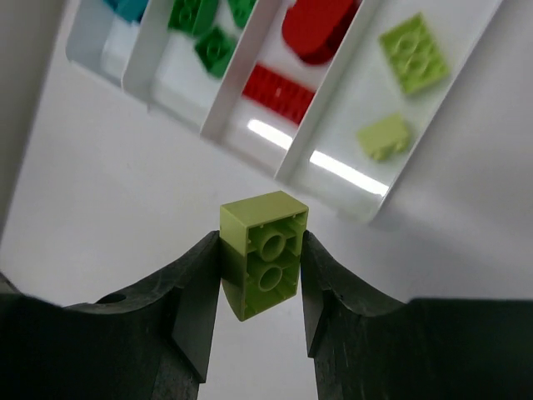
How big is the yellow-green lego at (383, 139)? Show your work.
Real size ≈ 3.1 cm
Edge pixels: (363, 149), (407, 128)
Apparent size = √((407 − 363)² + (149 − 128)²) = 49 px
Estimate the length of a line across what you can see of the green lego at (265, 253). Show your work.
Real size ≈ 5.0 cm
Edge pixels: (262, 195), (268, 307)
Apparent size = √((268 − 262)² + (307 − 195)²) = 112 px
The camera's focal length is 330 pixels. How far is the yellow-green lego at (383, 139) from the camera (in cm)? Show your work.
Depth = focal length × real size ÷ apparent size = 330 × 3.1 ÷ 49 = 20.9 cm
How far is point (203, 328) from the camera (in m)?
0.106
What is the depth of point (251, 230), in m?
0.128
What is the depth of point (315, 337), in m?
0.083
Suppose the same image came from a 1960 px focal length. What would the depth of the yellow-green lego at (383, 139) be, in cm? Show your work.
Depth = focal length × real size ÷ apparent size = 1960 × 3.1 ÷ 49 = 124.0 cm
